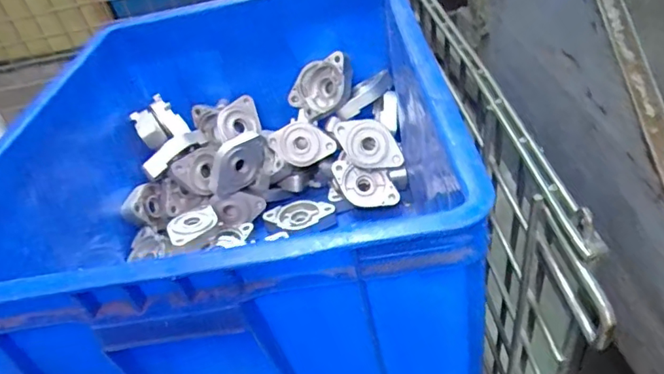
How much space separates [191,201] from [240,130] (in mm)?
127

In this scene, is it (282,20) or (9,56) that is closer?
(282,20)

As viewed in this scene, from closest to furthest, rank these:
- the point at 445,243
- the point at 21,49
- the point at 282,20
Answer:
the point at 445,243 < the point at 282,20 < the point at 21,49

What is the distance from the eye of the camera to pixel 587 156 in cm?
37.9

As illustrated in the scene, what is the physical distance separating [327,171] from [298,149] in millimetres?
57

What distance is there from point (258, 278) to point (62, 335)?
0.14 meters

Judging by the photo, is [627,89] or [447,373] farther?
[447,373]

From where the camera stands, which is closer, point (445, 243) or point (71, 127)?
point (445, 243)

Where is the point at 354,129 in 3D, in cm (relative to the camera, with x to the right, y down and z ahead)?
(3.2, -8.0, 71.7)

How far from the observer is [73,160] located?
0.65 meters

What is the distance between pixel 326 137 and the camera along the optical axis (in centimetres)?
76.3

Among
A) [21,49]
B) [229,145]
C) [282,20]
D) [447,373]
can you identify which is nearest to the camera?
[447,373]

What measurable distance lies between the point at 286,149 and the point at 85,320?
49.1 centimetres

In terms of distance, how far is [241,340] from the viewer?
33.4 cm

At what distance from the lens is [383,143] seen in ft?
2.32

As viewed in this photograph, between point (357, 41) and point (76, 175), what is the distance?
44.7cm

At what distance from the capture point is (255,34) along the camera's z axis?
812mm

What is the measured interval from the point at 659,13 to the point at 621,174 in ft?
1.11

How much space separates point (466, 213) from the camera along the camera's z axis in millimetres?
285

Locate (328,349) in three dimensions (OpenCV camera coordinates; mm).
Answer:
(-3, 119, 372)

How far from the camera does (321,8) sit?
30.20 inches

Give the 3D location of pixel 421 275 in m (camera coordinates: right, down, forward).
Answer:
(0.054, 0.054, 0.308)

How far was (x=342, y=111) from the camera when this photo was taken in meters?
0.75
